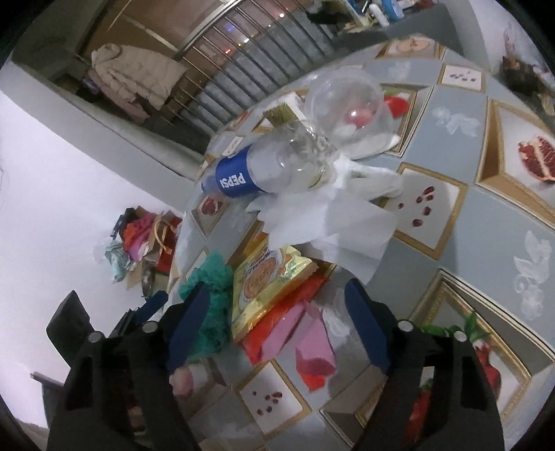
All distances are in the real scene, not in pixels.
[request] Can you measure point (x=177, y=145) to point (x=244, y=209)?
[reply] Straight line: 1434 mm.
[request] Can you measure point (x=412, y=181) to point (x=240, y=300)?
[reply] Straight line: 185 mm.
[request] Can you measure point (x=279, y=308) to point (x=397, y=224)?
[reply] Straight line: 115 mm.
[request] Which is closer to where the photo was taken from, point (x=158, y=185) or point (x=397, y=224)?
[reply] Point (x=397, y=224) is closest.
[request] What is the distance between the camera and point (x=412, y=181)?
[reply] The depth is 152 mm.
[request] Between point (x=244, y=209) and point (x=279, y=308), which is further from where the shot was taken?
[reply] Looks like point (x=244, y=209).
